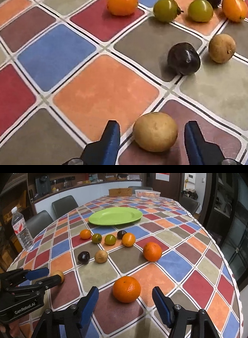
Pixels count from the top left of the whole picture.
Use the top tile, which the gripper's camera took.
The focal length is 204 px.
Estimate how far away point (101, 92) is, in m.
0.160
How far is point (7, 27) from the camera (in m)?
0.213
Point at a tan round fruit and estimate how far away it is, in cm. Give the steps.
Location: (154, 131)
Edge pixels: (132, 135), (177, 130)
Span in pixels = sqrt((177 - 132)^2 + (135 - 130)^2) = 45 px
Real span: about 2.9 cm
Distance from the camera = focal length * real span / span in pixels = 204 * 2.9 / 45 = 13.1 cm
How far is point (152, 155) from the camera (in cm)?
13.0
